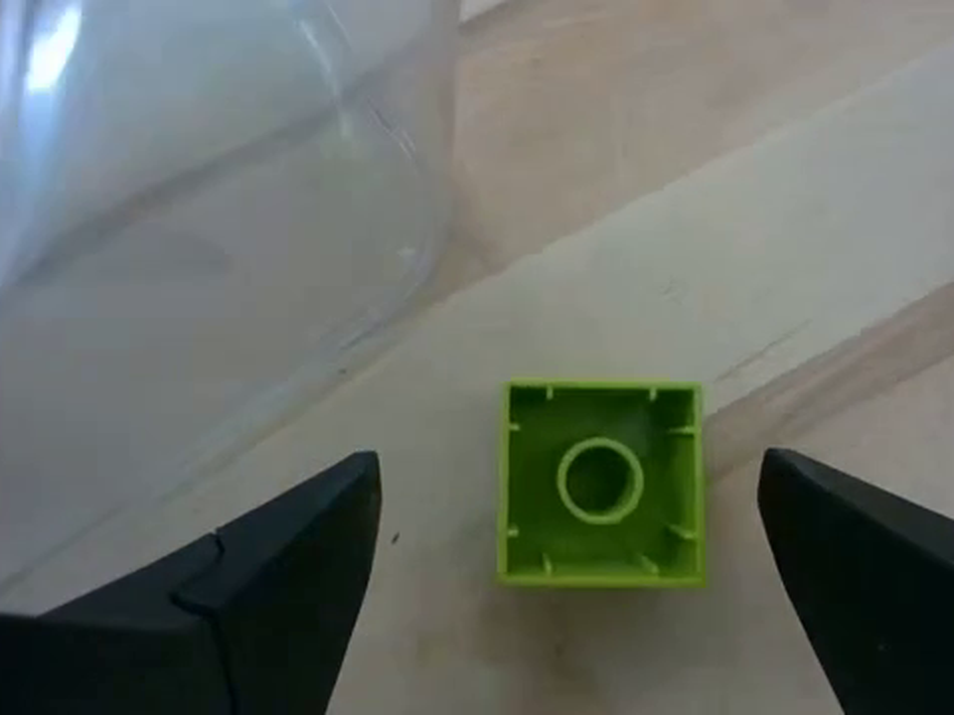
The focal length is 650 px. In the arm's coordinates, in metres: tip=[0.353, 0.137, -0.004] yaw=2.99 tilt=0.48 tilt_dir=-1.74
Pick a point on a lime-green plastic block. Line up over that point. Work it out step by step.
Lime-green plastic block: at (601, 513)
Going straight down, the gripper lands at: (575, 475)
Gap right in the image ≈ 0.003 m
Gap up in the image ≈ -0.005 m
Image right, in the arm's axes = (cos(yaw), sin(yaw)) = (cos(2.99), sin(2.99)) = (-0.989, 0.151)
Image up, in the arm's axes = (-sin(yaw), cos(yaw)) = (-0.151, -0.989)
Move = gap right × image right + gap up × image up = 0.003 × (-0.989, 0.151) + (-0.005) × (-0.151, -0.989) = (-0.002, 0.005) m
Target = tip + move = (0.353, 0.137) + (-0.002, 0.005) = (0.351, 0.142) m
Distance to move = √((-0.002)² + 0.005²) = 0.005 m
Lined up before moving (within 0.02 m)? 0.005 < 0.02, so yes
